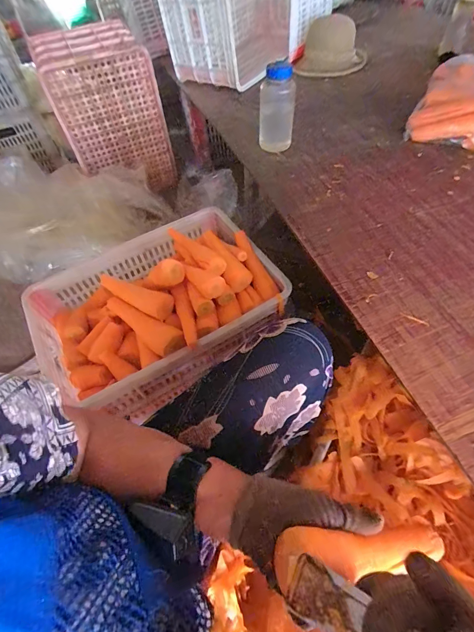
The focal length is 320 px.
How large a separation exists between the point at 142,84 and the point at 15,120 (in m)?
0.579

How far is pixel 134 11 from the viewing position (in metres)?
1.132

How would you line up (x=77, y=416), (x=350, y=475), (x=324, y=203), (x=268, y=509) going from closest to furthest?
(x=268, y=509) → (x=77, y=416) → (x=350, y=475) → (x=324, y=203)

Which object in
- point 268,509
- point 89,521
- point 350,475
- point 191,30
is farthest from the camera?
point 191,30

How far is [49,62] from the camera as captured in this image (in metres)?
1.041

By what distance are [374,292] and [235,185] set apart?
742mm

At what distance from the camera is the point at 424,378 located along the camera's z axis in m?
0.442

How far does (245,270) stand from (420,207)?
38.2cm

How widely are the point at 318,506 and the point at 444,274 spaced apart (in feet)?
1.478

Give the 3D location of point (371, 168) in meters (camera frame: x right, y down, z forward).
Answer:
(0.314, -0.344, 0.741)

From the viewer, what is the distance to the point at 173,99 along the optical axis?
4.895ft

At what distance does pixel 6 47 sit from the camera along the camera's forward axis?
1.062 metres

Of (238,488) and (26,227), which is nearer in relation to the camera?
(238,488)

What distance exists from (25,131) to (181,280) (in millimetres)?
1168

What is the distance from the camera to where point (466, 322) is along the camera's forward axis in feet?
1.616

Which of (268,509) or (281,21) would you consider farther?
(281,21)

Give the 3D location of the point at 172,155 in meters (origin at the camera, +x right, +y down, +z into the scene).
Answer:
(-0.248, -0.614, 1.210)

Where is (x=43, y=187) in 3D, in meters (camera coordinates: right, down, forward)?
(-0.602, -0.400, 0.984)

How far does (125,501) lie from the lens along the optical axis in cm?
30.8

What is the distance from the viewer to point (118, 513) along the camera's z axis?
294mm

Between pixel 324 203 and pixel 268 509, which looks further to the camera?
pixel 324 203

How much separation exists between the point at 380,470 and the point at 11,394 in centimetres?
48.2

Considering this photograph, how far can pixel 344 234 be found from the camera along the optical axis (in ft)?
2.014
